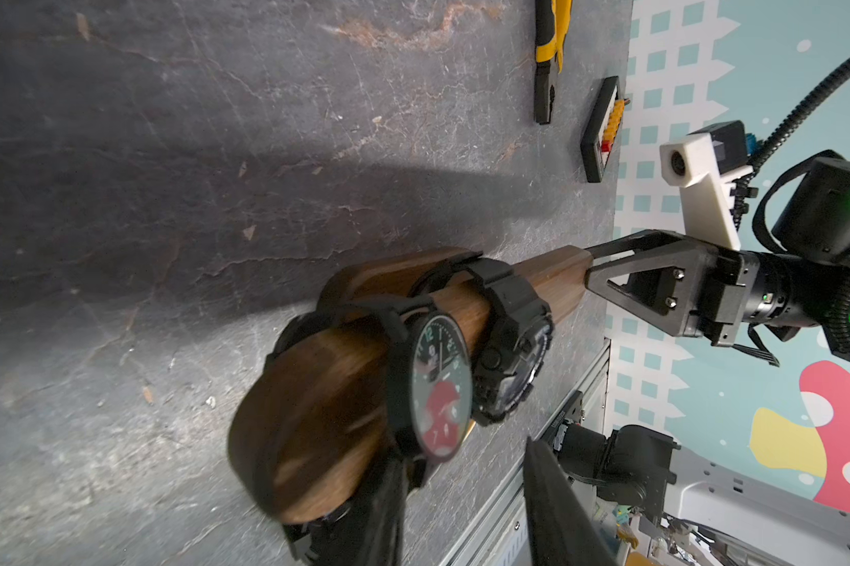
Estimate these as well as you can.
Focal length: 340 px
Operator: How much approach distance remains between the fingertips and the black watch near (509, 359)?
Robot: Roughly 4.4 cm.
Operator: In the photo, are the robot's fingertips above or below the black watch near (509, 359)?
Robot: Below.
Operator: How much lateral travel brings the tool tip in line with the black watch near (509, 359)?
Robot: 1.8 cm right.
